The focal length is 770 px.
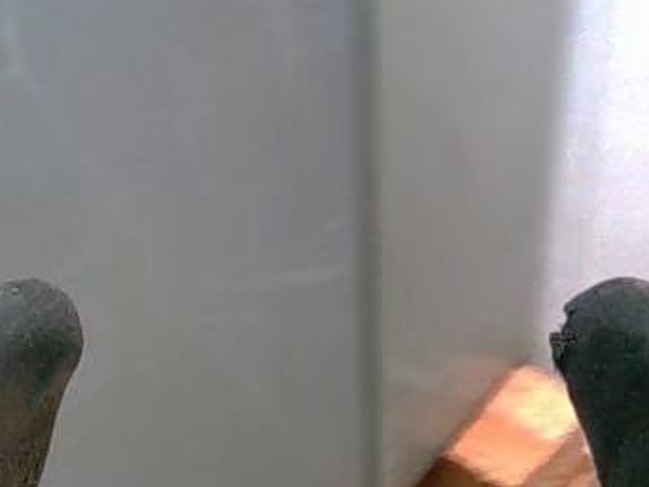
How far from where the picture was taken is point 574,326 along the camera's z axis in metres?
0.101

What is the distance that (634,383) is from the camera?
0.285 feet

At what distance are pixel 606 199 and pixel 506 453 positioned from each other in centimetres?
30.7

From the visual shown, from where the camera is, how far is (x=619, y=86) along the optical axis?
2.716ft

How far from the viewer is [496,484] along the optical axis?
0.860m

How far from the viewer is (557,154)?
0.891 m

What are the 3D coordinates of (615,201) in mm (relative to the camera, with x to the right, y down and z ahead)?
(320, -45, 879)

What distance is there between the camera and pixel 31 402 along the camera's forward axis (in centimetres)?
8.2

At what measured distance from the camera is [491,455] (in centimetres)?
88.8

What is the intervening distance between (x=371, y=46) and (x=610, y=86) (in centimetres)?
40.6

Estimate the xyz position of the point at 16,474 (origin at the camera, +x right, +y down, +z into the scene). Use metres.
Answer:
(-0.033, 0.025, 0.079)

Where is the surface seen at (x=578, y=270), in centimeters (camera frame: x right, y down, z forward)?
(29.9, 3.2, 94.0)

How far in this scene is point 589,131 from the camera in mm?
867

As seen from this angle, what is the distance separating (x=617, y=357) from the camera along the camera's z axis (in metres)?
0.090
